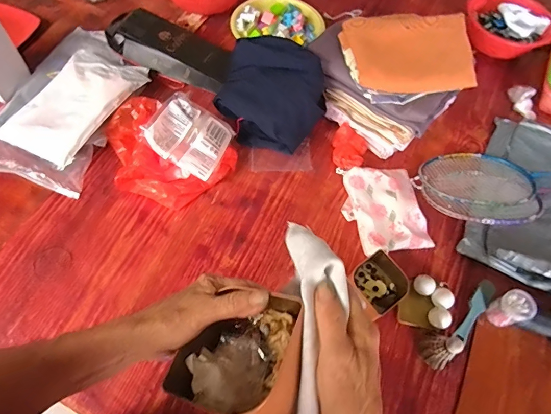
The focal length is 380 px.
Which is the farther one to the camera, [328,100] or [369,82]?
[328,100]

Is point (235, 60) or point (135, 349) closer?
point (135, 349)

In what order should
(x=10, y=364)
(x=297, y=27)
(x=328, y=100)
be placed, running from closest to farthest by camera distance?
(x=10, y=364)
(x=328, y=100)
(x=297, y=27)

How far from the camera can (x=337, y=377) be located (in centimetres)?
27.2

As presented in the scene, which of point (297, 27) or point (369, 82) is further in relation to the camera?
point (297, 27)

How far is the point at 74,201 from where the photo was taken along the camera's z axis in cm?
81.0

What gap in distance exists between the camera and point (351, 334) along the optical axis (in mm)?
289

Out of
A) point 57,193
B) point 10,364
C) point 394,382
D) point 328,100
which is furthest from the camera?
point 328,100

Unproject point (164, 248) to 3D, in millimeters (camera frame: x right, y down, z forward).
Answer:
(-232, 87, 784)

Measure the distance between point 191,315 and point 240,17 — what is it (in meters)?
0.967

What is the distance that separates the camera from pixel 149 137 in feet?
2.546

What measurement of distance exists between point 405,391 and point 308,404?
0.511m

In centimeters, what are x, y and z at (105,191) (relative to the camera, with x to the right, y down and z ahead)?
(-37.8, -3.5, 82.8)

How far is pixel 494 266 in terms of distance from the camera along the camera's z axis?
0.820 meters

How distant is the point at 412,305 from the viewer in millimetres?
782

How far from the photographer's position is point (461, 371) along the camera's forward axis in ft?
2.406

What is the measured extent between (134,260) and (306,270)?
56.3cm

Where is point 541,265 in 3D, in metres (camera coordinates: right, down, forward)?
(0.514, 0.112, 0.782)

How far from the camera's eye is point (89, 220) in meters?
0.797

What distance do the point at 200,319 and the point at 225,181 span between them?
589 mm

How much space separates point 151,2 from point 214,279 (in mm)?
1135

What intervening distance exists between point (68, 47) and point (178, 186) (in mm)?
575

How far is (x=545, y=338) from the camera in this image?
0.764m
